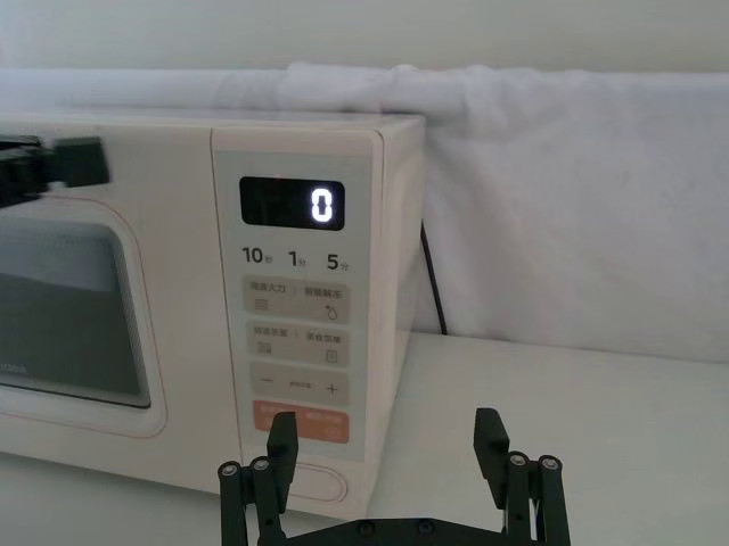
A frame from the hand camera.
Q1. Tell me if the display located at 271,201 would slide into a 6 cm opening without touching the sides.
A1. yes

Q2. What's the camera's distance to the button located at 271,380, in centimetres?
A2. Looks like 25.4 cm.

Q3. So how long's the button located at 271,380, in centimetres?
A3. 5.6 cm.

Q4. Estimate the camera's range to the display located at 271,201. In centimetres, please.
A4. It's roughly 21.6 cm from the lens.

